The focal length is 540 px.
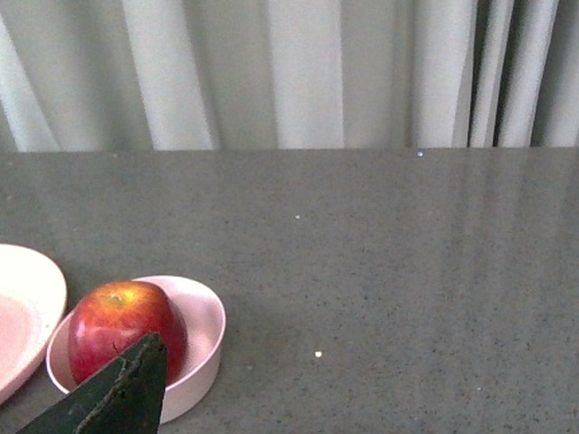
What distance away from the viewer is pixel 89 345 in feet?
1.156

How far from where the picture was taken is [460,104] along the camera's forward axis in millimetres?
654

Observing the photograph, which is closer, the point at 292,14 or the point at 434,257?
the point at 434,257

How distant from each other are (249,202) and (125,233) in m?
0.137

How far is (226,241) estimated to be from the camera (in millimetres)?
556

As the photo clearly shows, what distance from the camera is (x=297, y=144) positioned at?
0.736 m

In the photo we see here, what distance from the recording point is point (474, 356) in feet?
1.292

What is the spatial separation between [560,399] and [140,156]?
0.600 meters

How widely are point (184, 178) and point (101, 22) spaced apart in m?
0.224

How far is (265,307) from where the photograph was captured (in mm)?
463

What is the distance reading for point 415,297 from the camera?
18.04 inches

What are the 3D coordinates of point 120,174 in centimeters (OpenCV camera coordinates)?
(-21.5, -5.5, 71.1)

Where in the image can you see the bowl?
(202, 344)

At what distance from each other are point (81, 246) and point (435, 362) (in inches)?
14.73

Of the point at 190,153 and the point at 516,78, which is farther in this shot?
the point at 190,153

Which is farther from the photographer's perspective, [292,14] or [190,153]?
[190,153]

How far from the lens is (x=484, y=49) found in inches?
24.44

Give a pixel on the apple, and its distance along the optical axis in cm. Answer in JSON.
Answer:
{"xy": [121, 324], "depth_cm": 35.3}

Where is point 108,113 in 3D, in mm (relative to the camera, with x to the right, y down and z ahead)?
(-250, -144, 773)
